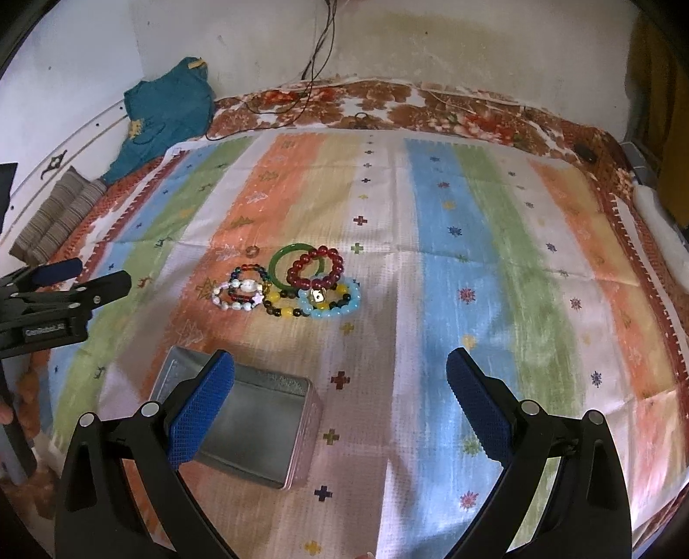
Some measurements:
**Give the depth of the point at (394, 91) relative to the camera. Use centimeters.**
Close to 69.4 cm.

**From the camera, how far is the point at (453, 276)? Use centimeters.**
31.9 cm.

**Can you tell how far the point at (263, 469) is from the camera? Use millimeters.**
I'd estimate 194 mm.

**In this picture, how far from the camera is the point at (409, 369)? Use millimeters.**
I'd say 251 mm.

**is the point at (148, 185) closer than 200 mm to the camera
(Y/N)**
N

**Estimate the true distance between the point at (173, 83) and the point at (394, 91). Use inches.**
Roughly 34.6 in.

